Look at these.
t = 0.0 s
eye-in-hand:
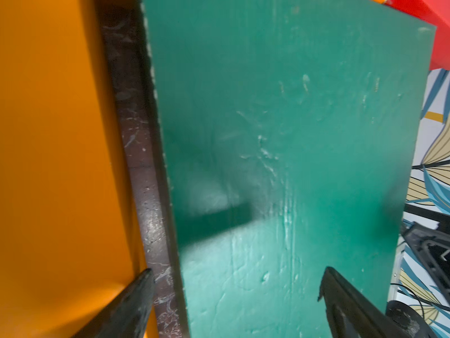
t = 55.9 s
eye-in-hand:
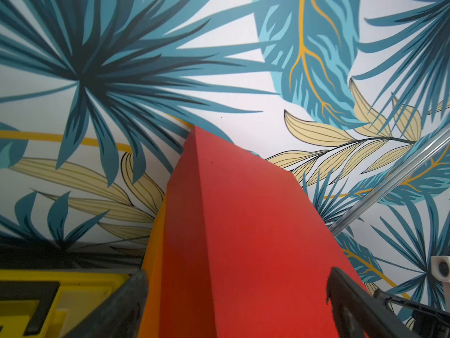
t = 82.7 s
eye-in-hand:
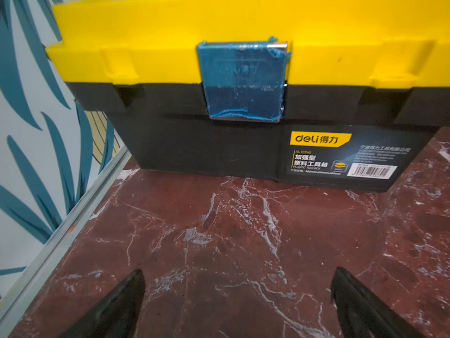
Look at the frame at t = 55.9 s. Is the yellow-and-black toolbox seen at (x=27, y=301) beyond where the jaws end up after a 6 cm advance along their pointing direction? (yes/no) yes
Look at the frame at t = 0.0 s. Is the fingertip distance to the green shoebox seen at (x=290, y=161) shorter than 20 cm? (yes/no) yes
